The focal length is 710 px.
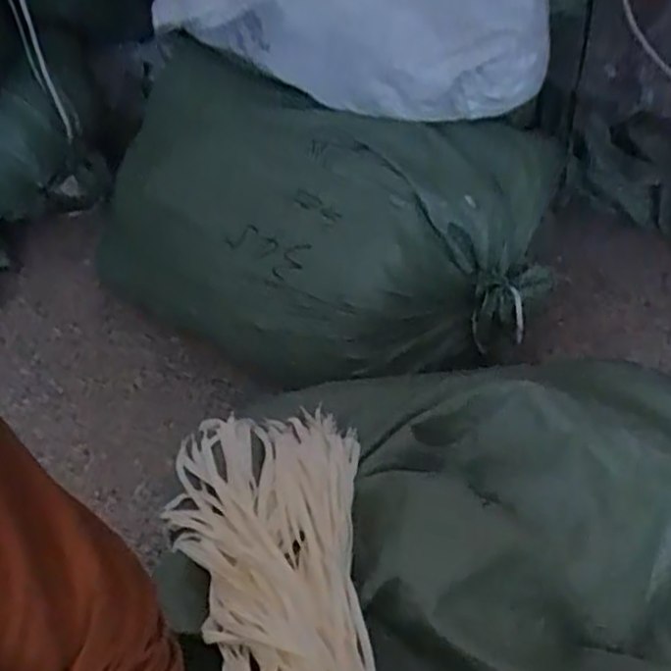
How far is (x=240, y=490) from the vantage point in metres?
0.653

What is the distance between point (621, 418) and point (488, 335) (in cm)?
31.8

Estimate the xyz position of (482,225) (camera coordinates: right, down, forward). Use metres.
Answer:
(0.220, -0.166, 1.061)

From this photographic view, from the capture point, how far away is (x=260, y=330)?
1035 mm

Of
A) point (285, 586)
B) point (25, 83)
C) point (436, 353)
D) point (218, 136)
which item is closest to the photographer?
point (285, 586)

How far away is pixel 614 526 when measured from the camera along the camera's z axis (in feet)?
2.449

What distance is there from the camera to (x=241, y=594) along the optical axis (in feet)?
1.970

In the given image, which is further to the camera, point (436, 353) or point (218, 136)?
point (218, 136)

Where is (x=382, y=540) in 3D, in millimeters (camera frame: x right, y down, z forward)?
(44, 194, 671)

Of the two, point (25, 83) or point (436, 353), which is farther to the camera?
point (25, 83)

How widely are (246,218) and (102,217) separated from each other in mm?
562

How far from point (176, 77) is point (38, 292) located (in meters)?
0.550

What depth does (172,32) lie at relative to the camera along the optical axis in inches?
46.81

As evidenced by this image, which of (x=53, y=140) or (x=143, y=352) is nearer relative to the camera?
(x=143, y=352)

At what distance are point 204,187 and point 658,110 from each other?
0.888m

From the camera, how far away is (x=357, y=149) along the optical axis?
1030 millimetres

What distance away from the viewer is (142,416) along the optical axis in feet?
3.893

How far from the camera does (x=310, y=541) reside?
0.649 m

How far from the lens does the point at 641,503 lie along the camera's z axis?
0.745 metres

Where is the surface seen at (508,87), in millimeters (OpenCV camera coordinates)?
(259, -370, 1057)

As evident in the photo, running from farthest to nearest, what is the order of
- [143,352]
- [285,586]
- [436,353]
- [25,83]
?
1. [25,83]
2. [143,352]
3. [436,353]
4. [285,586]

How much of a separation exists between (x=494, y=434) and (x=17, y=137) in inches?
48.57

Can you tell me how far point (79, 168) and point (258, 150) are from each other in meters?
0.600
